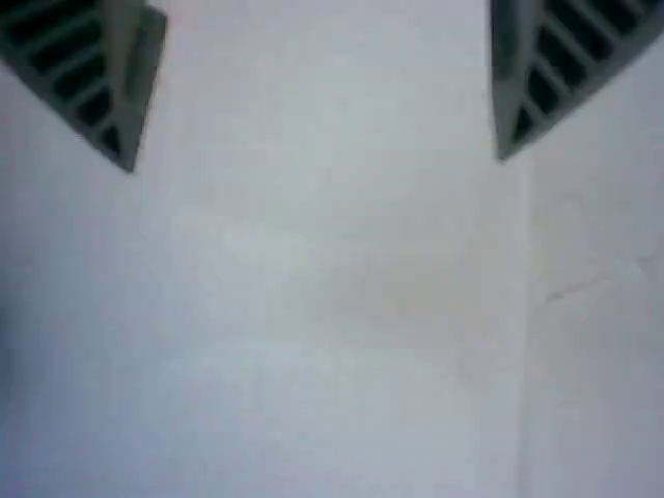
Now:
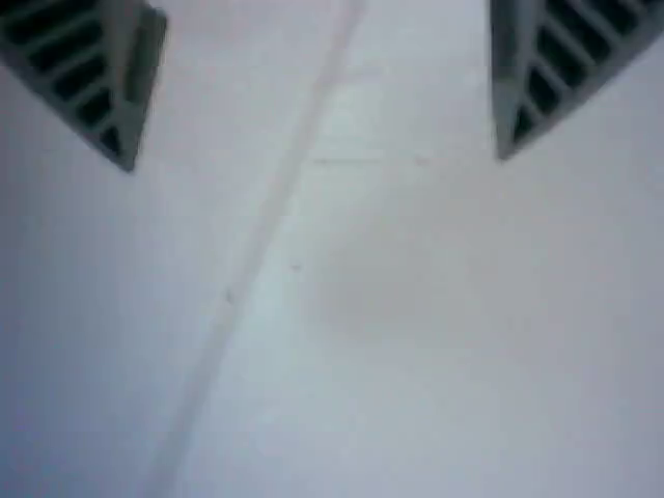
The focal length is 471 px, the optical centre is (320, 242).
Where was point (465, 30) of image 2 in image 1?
out of view
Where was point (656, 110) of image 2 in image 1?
out of view
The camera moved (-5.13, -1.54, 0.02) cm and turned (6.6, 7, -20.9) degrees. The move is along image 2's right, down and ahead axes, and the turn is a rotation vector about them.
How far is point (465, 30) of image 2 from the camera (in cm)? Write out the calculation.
In image 1: out of view, so can't triangulate
Estimated depth ≈ 18.0 cm
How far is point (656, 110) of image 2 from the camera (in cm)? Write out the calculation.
In image 1: out of view, so can't triangulate
Estimated depth ≈ 18.5 cm
